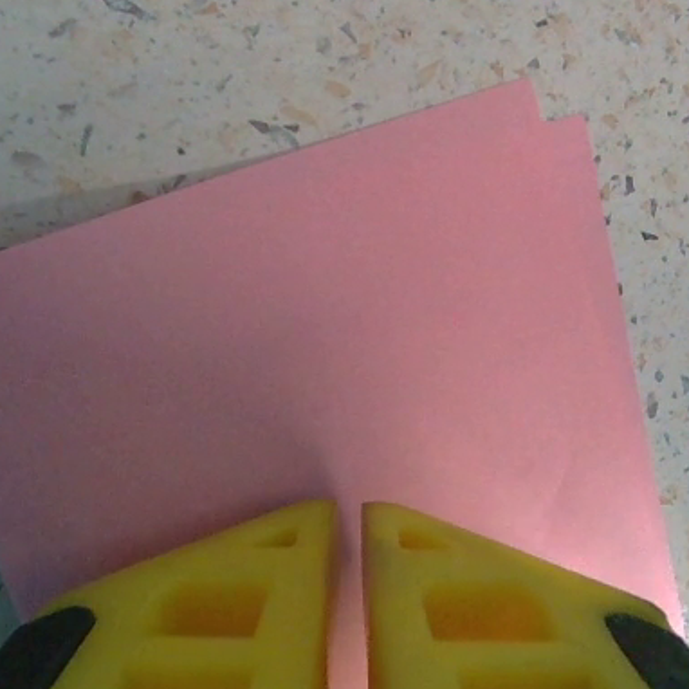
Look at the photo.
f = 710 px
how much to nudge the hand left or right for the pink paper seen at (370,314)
0.003 m to the right
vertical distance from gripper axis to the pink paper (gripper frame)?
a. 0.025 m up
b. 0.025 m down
a
